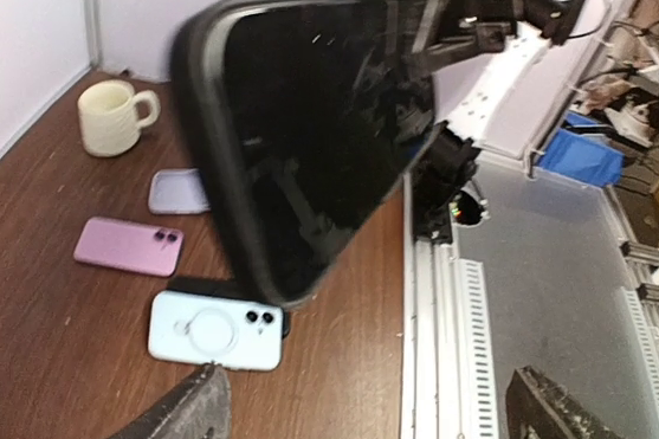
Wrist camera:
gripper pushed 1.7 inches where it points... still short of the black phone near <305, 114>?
No

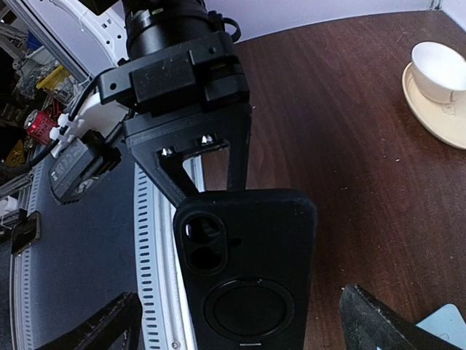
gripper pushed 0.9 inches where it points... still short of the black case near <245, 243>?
Yes

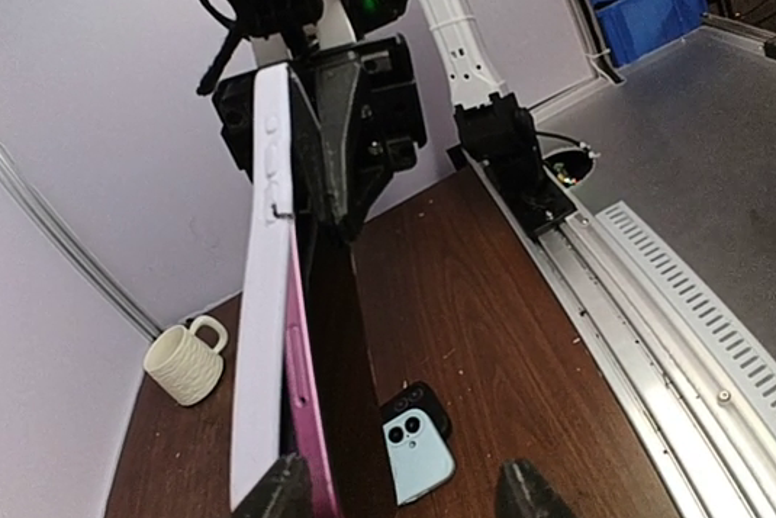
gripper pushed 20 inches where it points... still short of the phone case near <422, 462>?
No

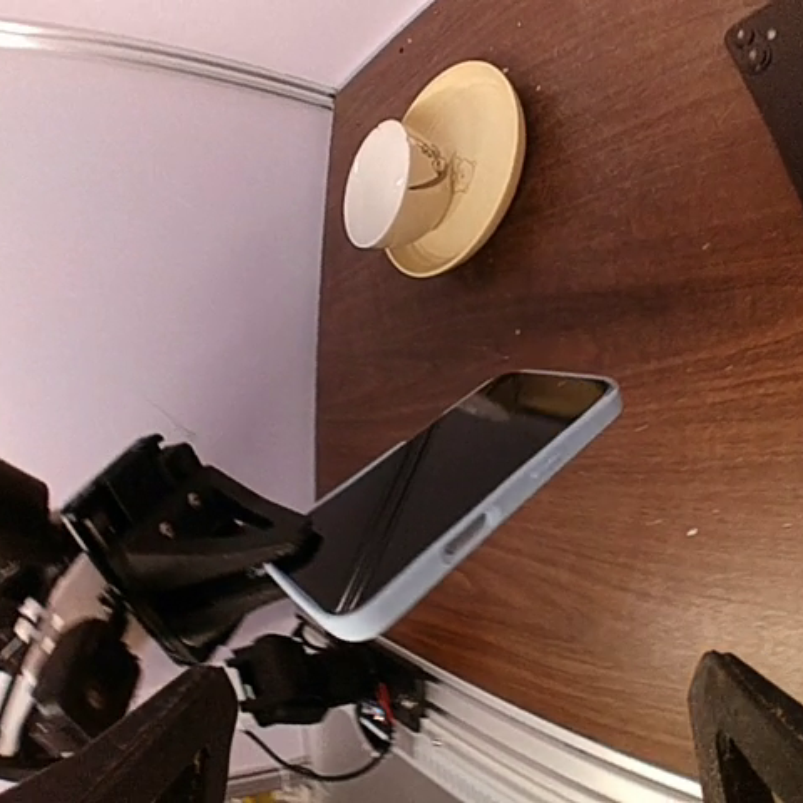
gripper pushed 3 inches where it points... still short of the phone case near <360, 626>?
No

